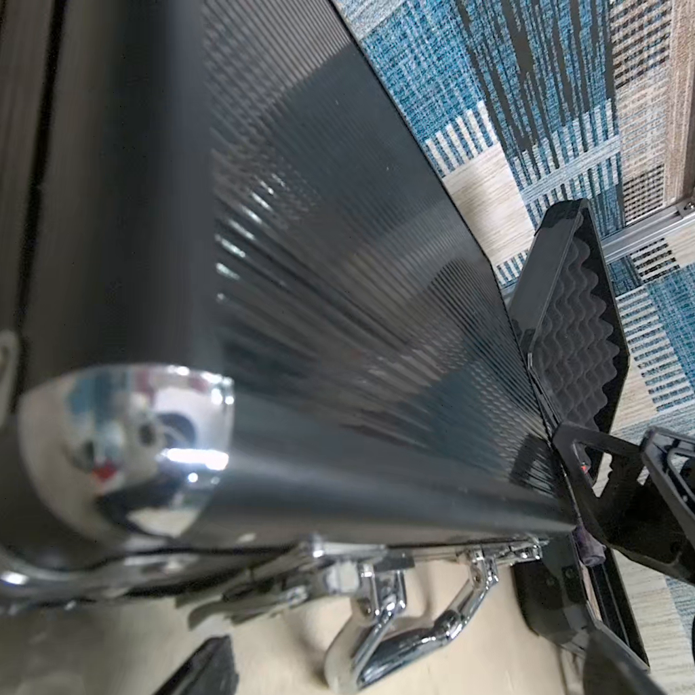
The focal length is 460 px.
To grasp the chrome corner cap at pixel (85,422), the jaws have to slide left.
